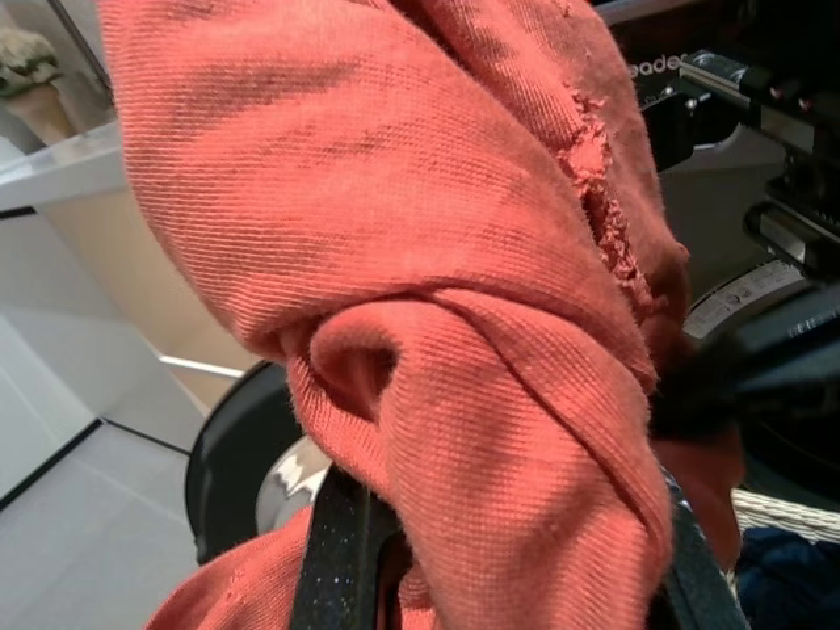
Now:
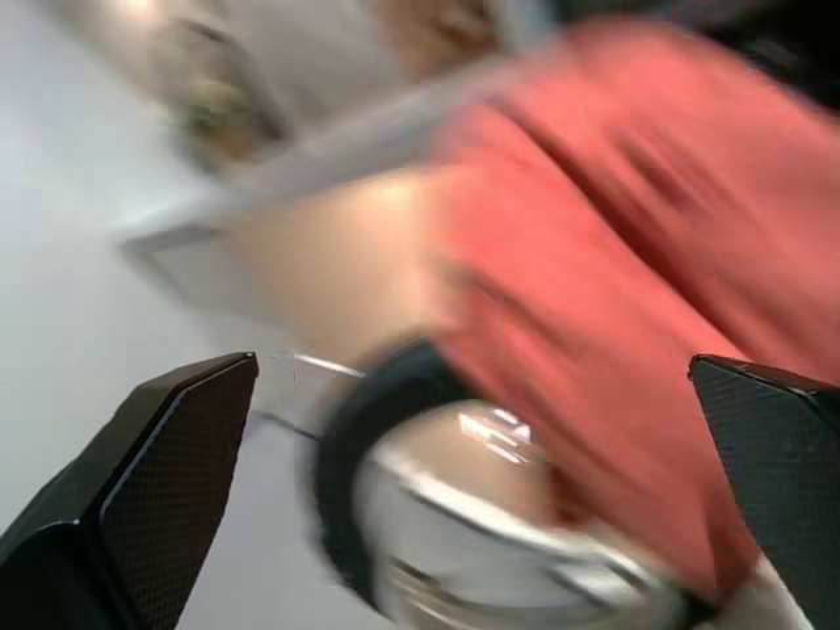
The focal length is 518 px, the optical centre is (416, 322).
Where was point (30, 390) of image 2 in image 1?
out of view
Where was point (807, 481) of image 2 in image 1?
on the gripper
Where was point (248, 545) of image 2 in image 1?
[101, 576]
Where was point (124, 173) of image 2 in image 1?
out of view
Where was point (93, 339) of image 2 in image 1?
out of view
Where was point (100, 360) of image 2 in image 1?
out of view
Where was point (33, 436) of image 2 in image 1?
out of view
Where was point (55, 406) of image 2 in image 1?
out of view
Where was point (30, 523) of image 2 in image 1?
on the gripper
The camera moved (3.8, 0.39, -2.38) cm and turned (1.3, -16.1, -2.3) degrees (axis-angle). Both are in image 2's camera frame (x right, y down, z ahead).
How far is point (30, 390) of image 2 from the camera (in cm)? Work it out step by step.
Match in image 1: out of view, so can't triangulate
Depth: about 123.5 cm
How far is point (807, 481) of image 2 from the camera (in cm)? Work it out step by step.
Match in image 1: it moves with the camera, so can't triangulate
Depth: about 8.7 cm
